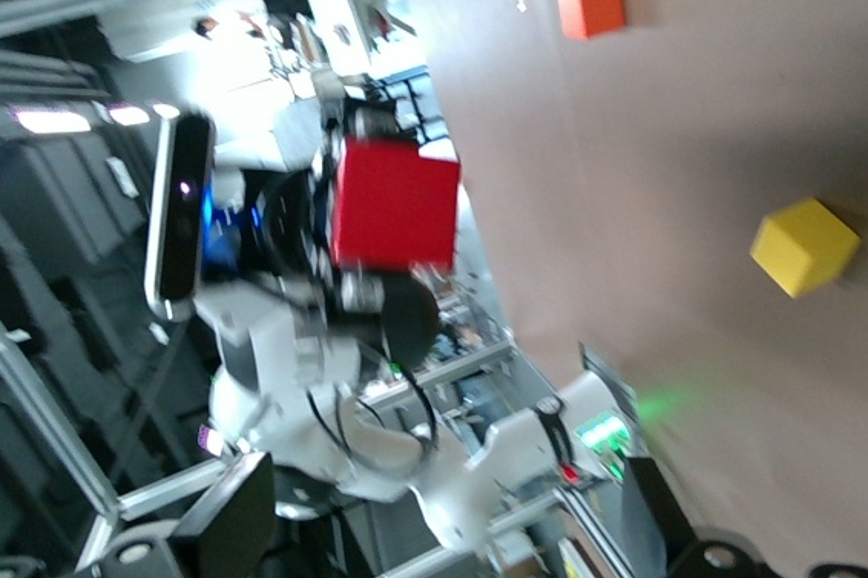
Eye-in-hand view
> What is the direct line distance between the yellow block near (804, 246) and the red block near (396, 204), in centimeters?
33.8
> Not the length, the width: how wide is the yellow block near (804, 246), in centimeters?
7.6
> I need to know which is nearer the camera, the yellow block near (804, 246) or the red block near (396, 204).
red block
